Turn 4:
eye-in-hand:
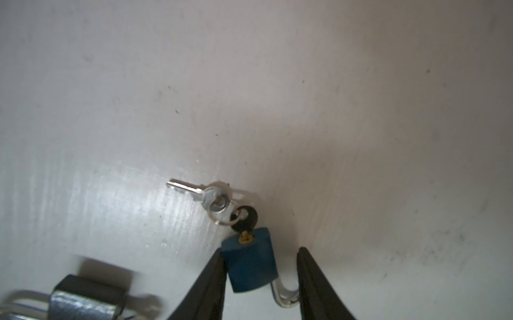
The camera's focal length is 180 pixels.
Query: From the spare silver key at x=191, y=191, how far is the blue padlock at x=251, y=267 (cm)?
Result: ~4.5 centimeters
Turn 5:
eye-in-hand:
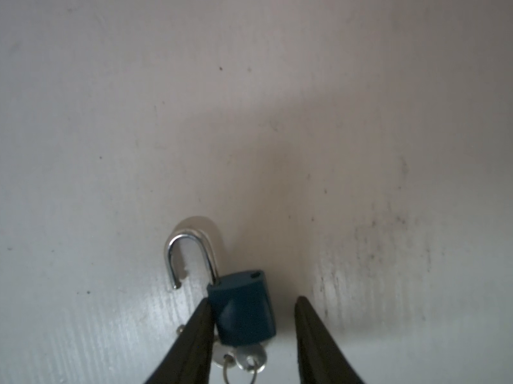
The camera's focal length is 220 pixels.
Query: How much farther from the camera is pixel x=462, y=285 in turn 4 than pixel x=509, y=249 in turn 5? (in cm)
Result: 2.1 centimeters
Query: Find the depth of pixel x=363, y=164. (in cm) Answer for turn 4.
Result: ~9.4 centimeters
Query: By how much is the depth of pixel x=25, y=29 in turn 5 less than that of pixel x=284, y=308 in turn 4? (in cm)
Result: 2.5 centimeters
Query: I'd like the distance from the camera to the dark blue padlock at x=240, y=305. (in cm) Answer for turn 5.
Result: ~8.6 centimeters
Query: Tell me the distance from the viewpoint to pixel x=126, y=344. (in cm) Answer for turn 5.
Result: ~10.1 centimeters
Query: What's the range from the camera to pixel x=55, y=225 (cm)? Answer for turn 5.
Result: ~9.2 centimeters
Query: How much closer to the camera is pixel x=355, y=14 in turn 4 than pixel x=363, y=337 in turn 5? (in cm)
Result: 2.1 centimeters
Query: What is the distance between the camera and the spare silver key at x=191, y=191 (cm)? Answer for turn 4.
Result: ~8.8 centimeters
